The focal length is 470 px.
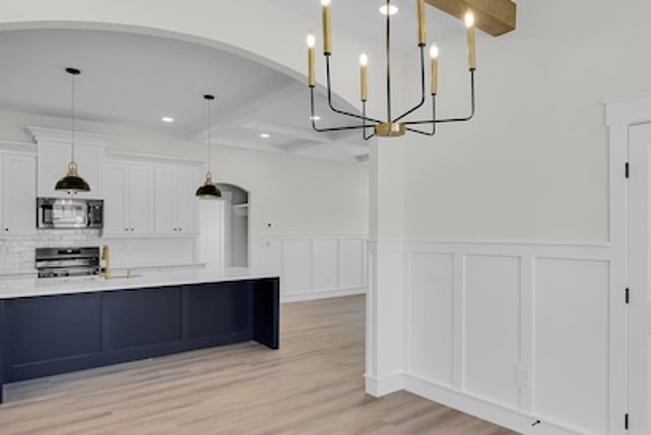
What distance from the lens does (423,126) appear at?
12.5ft

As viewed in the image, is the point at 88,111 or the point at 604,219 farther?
the point at 88,111

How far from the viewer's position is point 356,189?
10.3 m

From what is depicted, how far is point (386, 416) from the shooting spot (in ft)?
11.3

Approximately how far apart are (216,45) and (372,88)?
49.9 inches

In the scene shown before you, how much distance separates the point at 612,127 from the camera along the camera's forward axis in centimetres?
254

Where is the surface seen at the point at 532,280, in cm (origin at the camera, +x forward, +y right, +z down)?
(298, 140, 42)

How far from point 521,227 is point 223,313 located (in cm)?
374

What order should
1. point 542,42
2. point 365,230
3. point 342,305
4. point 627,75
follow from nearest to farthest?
1. point 627,75
2. point 542,42
3. point 342,305
4. point 365,230

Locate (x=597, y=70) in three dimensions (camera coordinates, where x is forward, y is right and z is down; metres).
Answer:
(2.65, 1.66, -0.90)

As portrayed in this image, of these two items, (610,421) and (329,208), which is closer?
(610,421)

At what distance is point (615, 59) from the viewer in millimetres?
2574

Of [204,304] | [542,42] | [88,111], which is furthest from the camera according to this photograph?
[88,111]

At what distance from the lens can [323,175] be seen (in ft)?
32.3

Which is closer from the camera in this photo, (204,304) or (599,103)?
(599,103)

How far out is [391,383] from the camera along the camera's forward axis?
155 inches

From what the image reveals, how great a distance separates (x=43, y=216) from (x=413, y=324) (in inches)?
215

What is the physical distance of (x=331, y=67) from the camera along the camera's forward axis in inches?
142

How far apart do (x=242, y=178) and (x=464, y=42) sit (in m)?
5.91

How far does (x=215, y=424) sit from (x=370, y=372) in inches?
49.6

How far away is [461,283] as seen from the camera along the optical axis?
350 cm

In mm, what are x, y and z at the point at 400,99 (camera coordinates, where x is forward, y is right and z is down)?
(4010, 671, -1029)

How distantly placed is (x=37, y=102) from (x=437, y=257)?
546 centimetres
